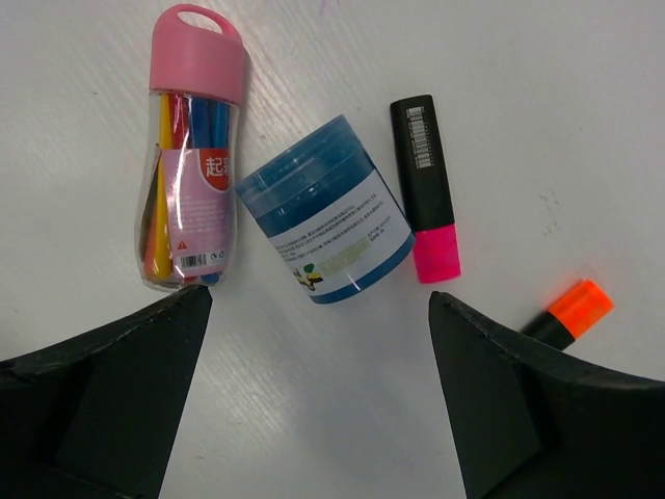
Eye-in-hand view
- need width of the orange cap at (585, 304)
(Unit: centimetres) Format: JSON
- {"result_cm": 3.2}
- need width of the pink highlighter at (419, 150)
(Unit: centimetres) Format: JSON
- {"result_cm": 2.5}
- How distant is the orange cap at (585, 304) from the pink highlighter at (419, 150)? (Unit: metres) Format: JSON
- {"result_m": 0.144}
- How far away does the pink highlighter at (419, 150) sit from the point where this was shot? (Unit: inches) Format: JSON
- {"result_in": 8.8}
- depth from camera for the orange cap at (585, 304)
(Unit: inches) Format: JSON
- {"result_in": 9.9}
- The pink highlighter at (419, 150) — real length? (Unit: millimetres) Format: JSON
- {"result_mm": 104}
